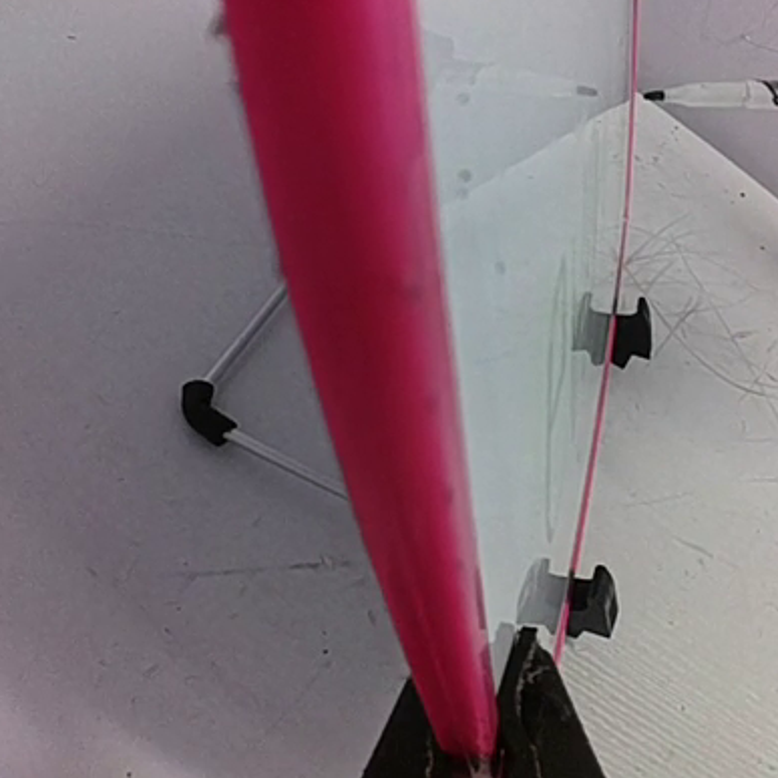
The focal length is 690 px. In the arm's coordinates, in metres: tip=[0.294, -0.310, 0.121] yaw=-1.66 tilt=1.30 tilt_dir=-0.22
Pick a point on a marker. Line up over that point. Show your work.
Marker: pixel (726, 95)
Spot straight below the gripper: (321, 776)
Error right in the image: about 0.068 m
Error up in the image: about 0.179 m
Image right, in the arm's axes = (cos(yaw), sin(yaw)) = (cos(-1.66), sin(-1.66)) = (-0.089, -0.996)
Image up, in the arm's axes = (-sin(yaw), cos(yaw)) = (0.996, -0.089)
Move = error right * image right + error up * image up = 0.068 * (-0.089, -0.996) + 0.179 * (0.996, -0.089) = (0.172, -0.084) m
Target = tip + move = (0.294, -0.310) + (0.172, -0.084) = (0.466, -0.394) m
Length of the move = sqrt(0.172^2 + (-0.084)^2) = 0.191 m
Lined up to begin with (within 0.02 m)? 0.191 >= 0.02, so no
